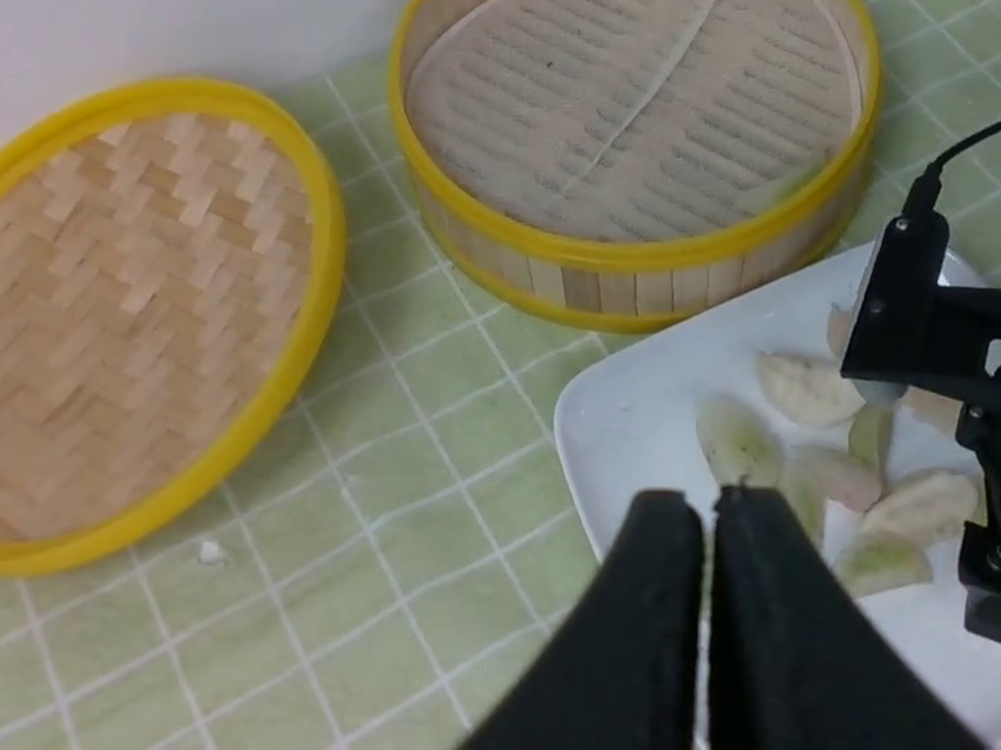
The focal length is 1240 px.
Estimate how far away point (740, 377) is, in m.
0.614
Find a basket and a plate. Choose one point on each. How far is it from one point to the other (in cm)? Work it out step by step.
Basket: at (597, 285), depth ≈ 60.0 cm
Plate: at (627, 404), depth ≈ 59.9 cm
Gap in the image plane ≈ 6.0 cm
Depth gap = 60.0 - 59.9 = 0.1 cm
Total distance = √(gap in the image plane² + depth gap²) = √(6.0² + 0.1²) = 6.0 cm
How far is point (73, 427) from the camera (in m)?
0.585
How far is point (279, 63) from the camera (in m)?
0.717
